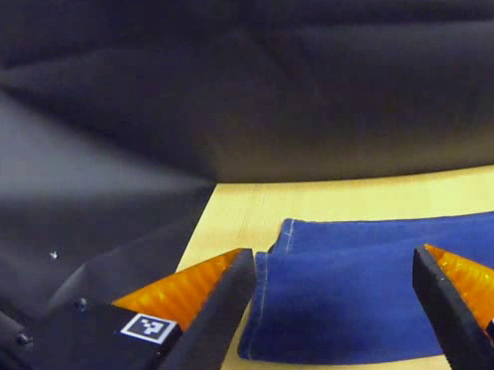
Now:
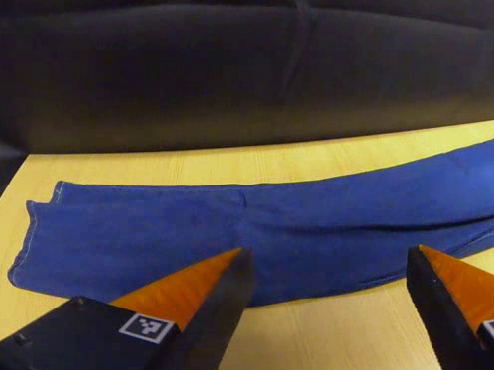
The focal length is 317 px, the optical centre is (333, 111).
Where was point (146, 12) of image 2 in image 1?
[470, 28]
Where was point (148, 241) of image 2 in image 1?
hidden
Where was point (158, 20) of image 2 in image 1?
[481, 38]
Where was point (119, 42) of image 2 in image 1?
[425, 62]
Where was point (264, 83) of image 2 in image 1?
out of view
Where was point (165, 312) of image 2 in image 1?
on the gripper
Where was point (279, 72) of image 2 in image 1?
out of view
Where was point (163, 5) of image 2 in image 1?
[492, 21]
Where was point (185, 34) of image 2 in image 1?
out of view
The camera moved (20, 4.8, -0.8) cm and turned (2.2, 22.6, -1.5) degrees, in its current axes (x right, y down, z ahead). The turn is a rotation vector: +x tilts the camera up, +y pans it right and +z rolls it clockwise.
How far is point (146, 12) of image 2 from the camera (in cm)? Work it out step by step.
Same point in image 1: (470, 28)
Lens distortion: too large to triangulate
Estimated depth ~ 26.1 cm
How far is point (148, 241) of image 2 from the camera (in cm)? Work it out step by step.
Same point in image 1: hidden, so can't triangulate
Estimated depth ~ 28.8 cm
